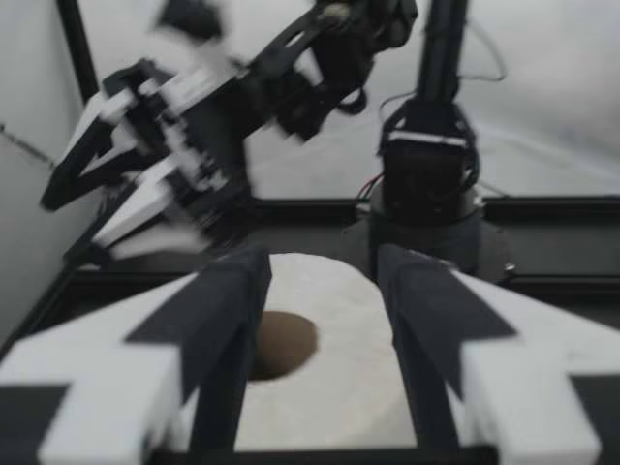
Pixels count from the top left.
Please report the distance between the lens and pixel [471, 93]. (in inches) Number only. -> 29.4
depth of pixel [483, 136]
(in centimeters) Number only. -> 77.2
